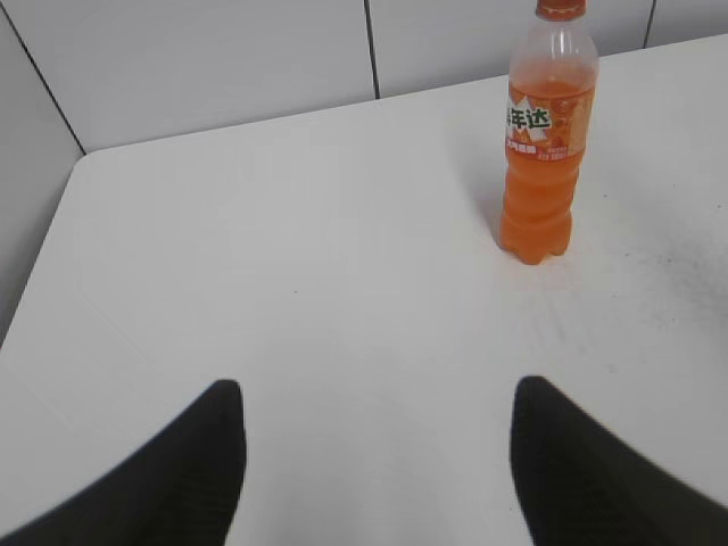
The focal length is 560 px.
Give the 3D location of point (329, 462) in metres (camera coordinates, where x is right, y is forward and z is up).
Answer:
(-0.024, 0.388, -0.144)

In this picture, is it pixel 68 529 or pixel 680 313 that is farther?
pixel 680 313

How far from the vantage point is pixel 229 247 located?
56.4 cm

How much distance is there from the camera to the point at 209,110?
2.387ft

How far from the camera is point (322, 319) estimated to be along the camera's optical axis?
0.48 metres

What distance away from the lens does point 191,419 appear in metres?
0.10

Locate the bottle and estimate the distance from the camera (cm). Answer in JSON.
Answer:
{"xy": [546, 137], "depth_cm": 39.9}

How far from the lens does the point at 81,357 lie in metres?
0.49

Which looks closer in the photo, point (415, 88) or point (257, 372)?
point (257, 372)

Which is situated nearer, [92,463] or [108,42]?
[92,463]

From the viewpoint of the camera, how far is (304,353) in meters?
0.46

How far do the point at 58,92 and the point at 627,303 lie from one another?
0.67 m

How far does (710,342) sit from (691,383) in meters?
0.04

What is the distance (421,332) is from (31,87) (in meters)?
0.53

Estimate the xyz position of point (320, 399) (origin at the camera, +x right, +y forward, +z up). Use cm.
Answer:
(-3.3, 42.5, -11.0)

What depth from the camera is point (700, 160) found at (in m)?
0.56

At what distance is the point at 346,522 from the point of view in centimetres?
35.8

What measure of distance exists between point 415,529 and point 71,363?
1.055ft
